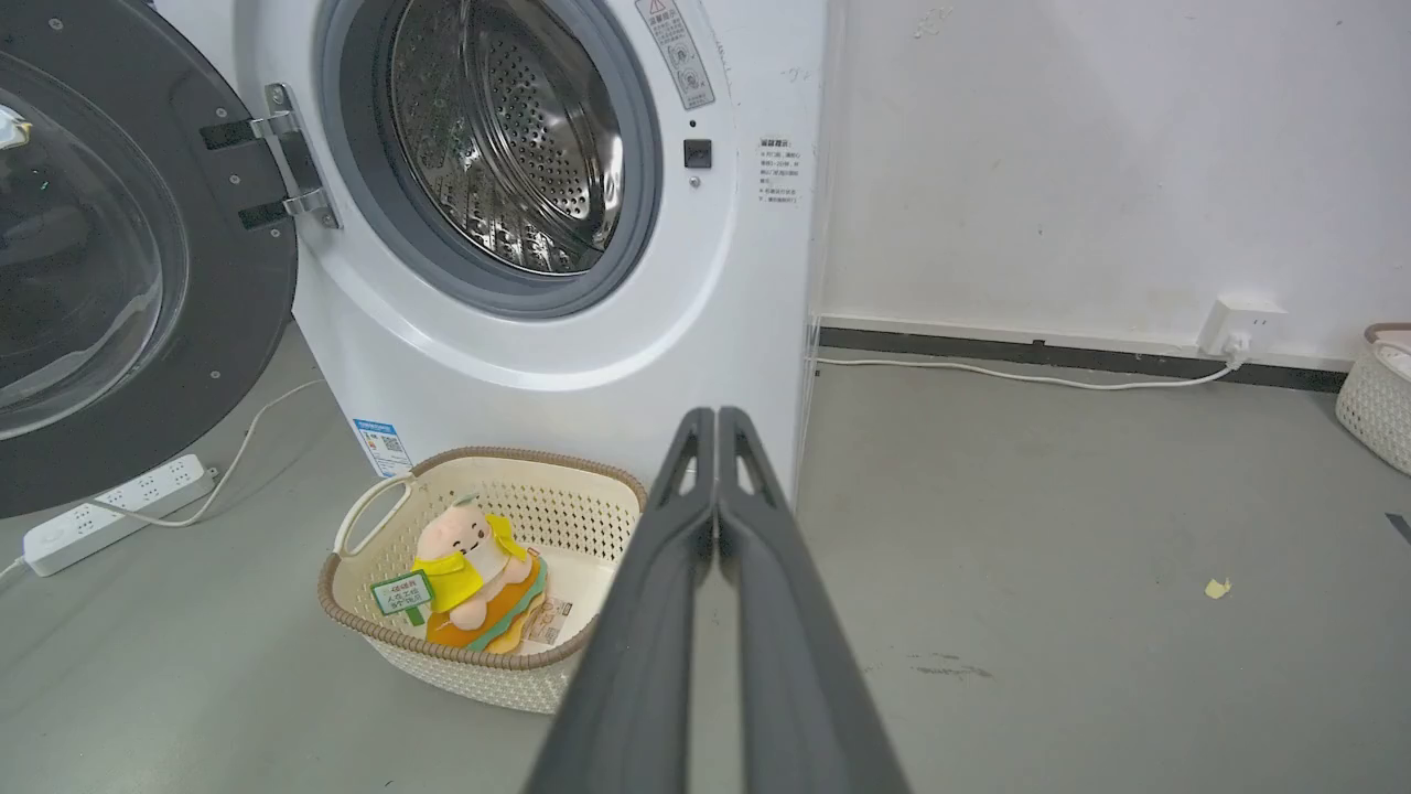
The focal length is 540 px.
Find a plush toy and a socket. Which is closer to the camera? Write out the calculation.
Plush toy: at (487, 577), depth ≈ 55.4 cm
Socket: at (1241, 315), depth ≈ 82.9 cm
Depths: 55.4 < 82.9
Closer to the camera: plush toy
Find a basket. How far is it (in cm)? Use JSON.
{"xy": [570, 500], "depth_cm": 65.1}
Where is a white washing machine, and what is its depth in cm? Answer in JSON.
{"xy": [507, 277], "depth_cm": 58.1}
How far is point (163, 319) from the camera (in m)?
0.47
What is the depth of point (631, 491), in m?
0.60
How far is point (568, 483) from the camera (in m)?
0.64
